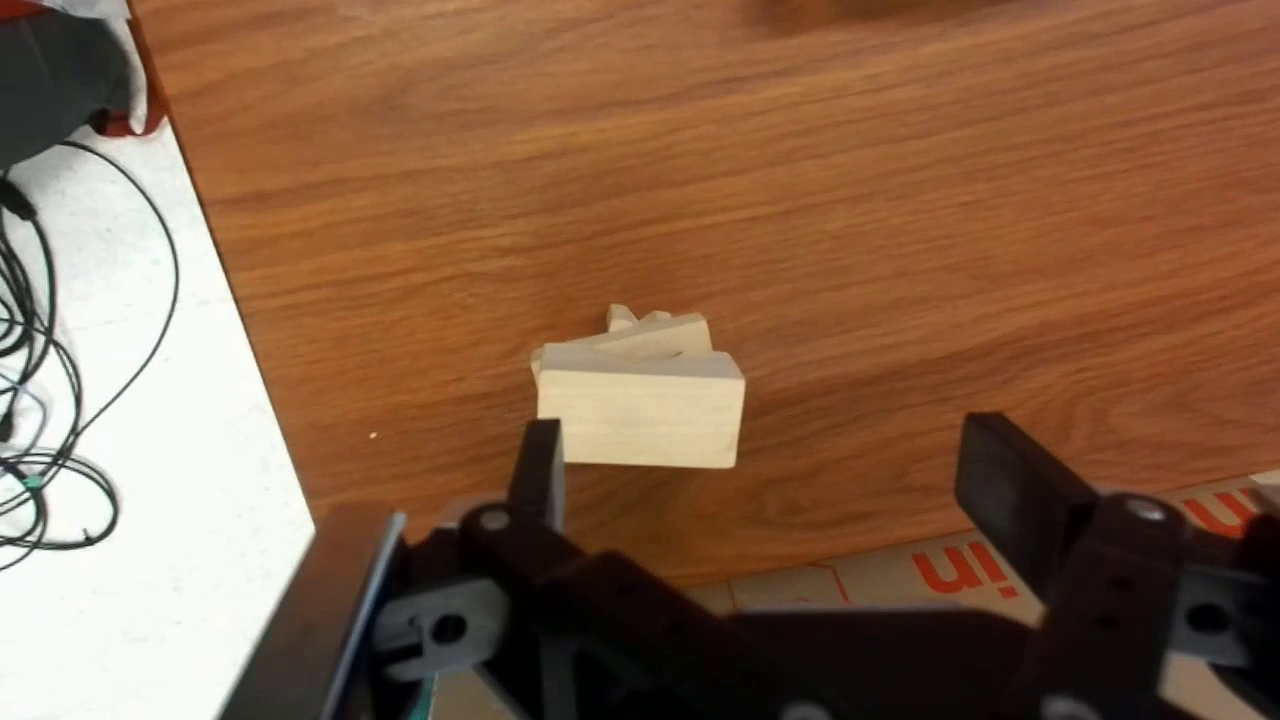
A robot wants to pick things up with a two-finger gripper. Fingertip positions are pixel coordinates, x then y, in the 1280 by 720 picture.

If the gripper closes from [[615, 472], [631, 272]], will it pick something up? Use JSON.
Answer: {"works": true}

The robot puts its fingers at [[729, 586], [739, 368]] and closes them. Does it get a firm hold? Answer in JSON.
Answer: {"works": false, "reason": "finger_hits_object"}

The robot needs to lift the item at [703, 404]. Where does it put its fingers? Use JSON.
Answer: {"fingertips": [[510, 344], [744, 441]]}

